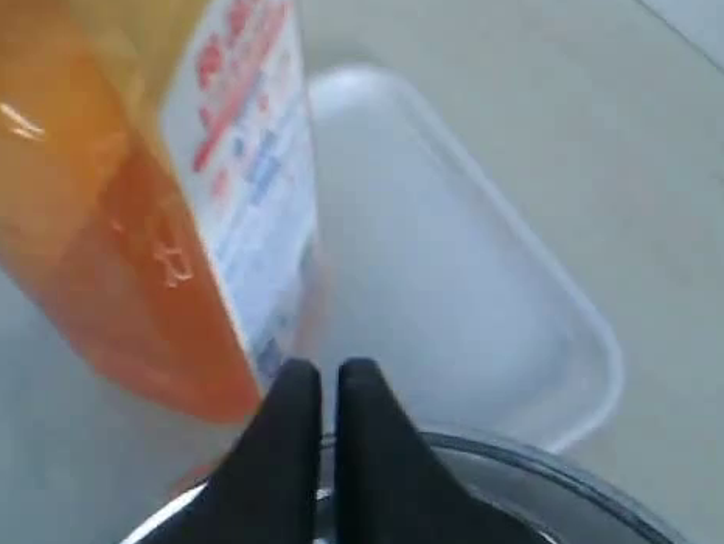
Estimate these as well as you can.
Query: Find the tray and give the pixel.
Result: (482, 288)
